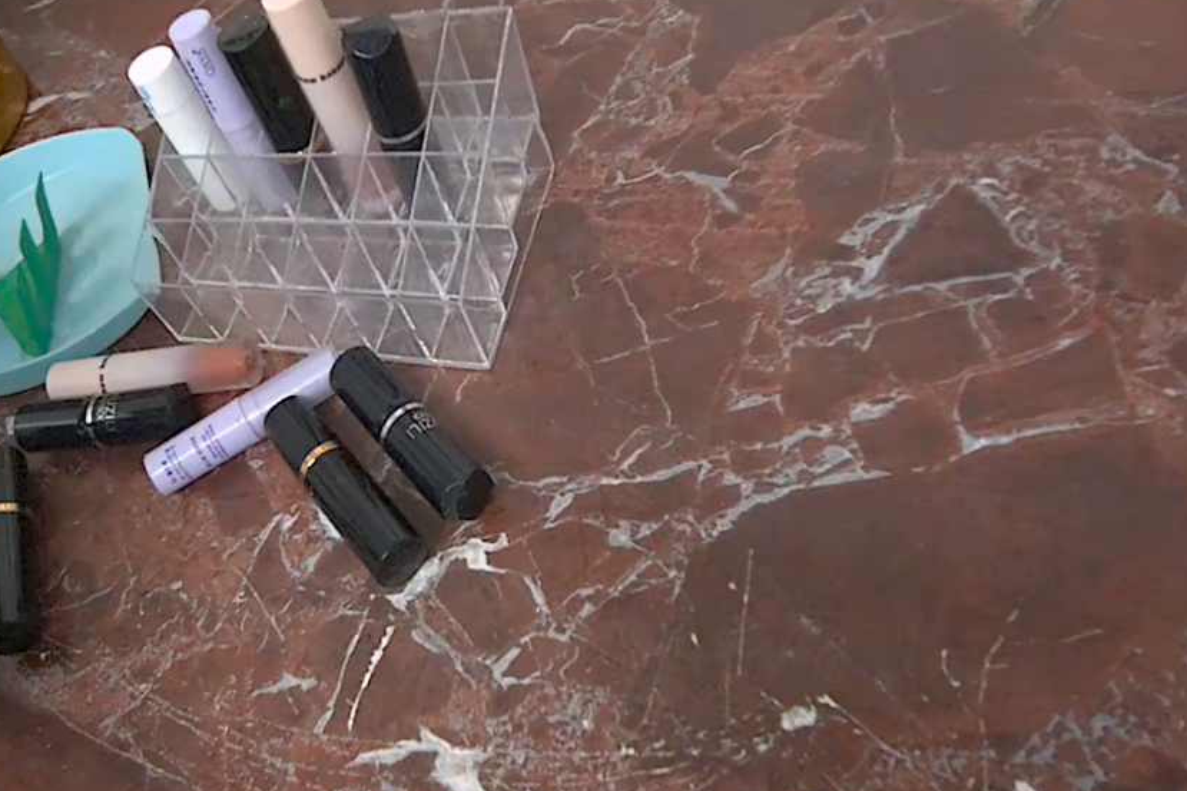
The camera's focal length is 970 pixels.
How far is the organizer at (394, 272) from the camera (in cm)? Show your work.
Physical size ≈ 16.0 cm
Edges: (155, 162), (544, 193)
Size in the image = sqrt((544 - 155)^2 + (193 - 162)^2) = 390 px
Distance from the camera = focal length * physical size / size in the image = 970 * 16.0 / 390 = 39.8 cm
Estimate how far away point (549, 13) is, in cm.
45.5
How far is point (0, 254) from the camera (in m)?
0.487
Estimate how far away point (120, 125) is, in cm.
52.1
